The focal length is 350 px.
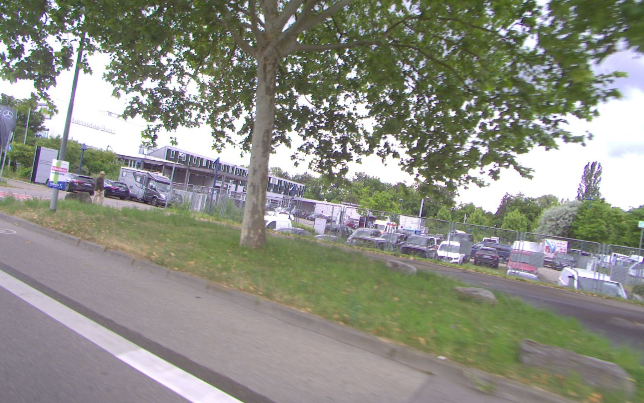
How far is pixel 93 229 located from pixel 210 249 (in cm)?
339

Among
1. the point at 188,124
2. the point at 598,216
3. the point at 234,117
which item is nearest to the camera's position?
the point at 234,117

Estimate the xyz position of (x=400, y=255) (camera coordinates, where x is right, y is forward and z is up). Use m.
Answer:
(3.13, 13.94, -2.05)

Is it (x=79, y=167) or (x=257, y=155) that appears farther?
(x=79, y=167)

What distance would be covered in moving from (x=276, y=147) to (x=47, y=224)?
272 inches

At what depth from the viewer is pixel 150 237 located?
8.39 m

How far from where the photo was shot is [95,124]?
5878cm

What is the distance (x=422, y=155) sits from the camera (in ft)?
39.7

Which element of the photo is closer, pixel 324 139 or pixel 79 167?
pixel 324 139

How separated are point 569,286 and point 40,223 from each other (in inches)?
658

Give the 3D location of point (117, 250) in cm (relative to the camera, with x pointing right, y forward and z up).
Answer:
(-398, 690, -93)

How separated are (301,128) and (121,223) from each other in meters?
6.07

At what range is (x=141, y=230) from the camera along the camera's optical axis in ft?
30.9

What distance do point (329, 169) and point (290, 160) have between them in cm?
142

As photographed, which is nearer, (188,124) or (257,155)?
(257,155)

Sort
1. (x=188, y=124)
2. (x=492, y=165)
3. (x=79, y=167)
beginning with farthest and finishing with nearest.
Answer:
(x=79, y=167), (x=188, y=124), (x=492, y=165)

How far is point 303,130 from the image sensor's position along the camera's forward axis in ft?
39.0

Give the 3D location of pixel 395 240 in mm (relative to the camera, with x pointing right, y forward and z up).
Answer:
(3150, 15009, -1609)

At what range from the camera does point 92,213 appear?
1137cm

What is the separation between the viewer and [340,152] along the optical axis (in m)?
12.2

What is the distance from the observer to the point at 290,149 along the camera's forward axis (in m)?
13.0

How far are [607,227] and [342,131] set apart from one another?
44238 mm

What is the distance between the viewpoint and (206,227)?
510 inches
